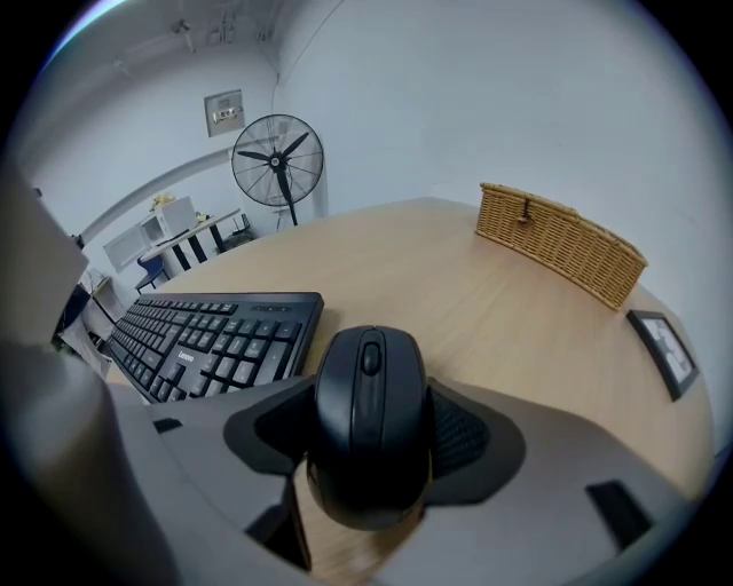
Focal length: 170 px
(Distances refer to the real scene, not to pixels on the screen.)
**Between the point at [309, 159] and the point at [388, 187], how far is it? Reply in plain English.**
They're about 33.8 inches apart.

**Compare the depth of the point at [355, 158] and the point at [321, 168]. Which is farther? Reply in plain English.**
Farther: the point at [321, 168]

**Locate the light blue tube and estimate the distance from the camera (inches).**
I don't see any light blue tube in this image.

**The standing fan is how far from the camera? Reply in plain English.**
The camera is 41.1 inches from the standing fan.

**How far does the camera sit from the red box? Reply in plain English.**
No red box in view, so I can't say.

